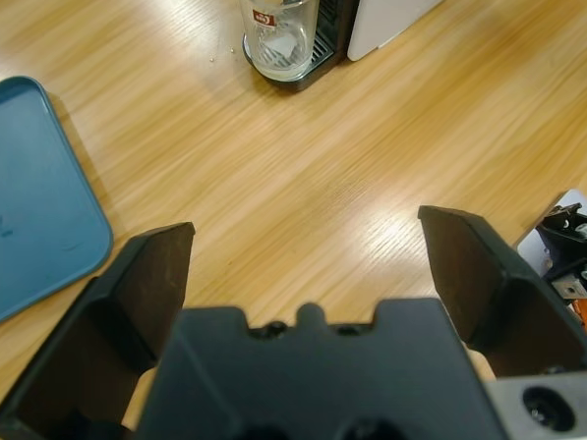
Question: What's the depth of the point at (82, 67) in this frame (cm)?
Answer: Roughly 34.5 cm from the viewpoint.

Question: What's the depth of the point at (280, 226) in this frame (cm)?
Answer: Roughly 30.7 cm from the viewpoint.

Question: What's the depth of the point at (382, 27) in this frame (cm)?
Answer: Roughly 33.0 cm from the viewpoint.

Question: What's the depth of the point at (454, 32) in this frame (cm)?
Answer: Roughly 37.2 cm from the viewpoint.

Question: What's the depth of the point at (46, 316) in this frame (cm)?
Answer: Roughly 27.9 cm from the viewpoint.

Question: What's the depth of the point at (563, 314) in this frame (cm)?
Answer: Roughly 6.1 cm from the viewpoint.

